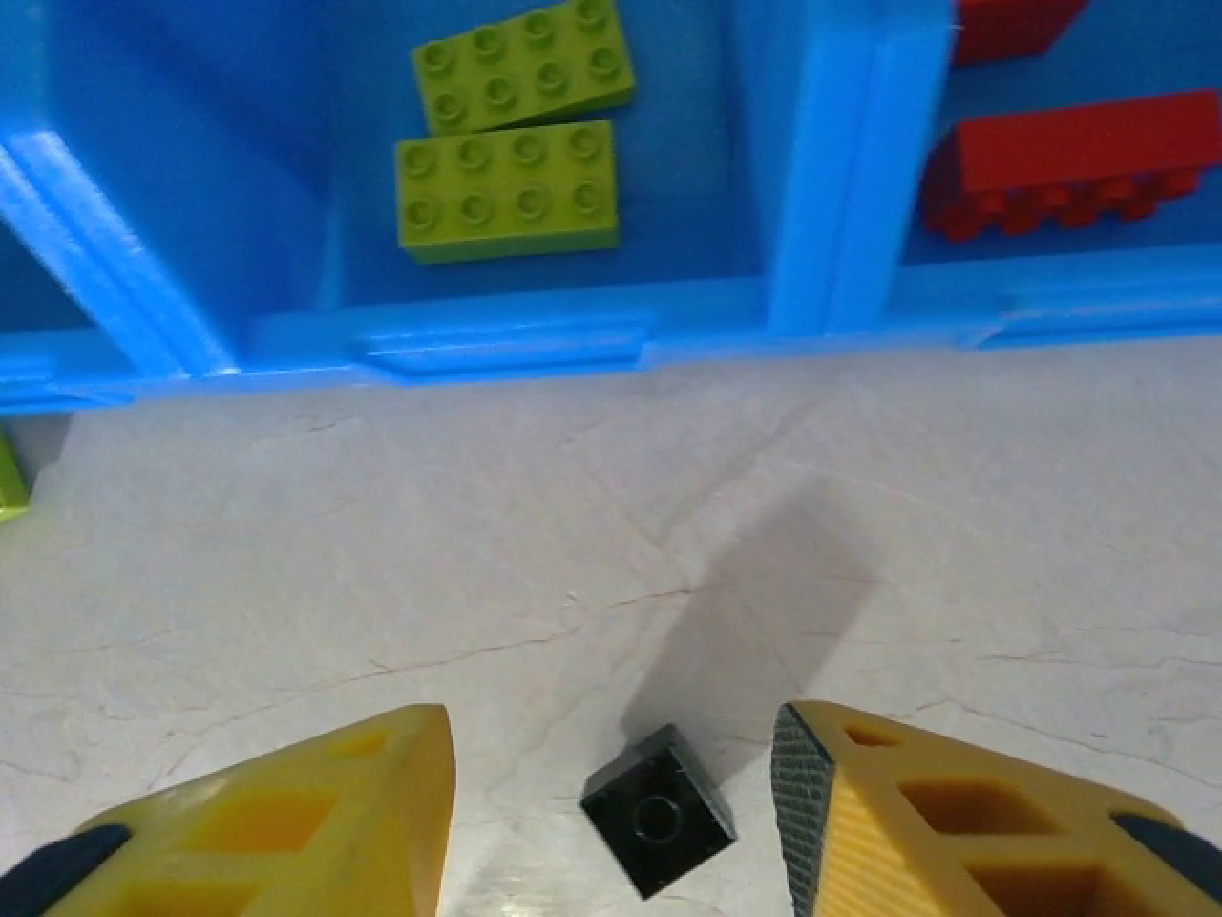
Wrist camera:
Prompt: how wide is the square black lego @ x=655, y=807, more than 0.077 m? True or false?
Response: False.

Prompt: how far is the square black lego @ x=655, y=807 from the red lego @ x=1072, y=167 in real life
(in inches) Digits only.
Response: 7.8

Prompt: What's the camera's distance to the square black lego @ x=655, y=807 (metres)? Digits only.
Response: 0.204

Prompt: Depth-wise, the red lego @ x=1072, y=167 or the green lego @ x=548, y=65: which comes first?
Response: red lego

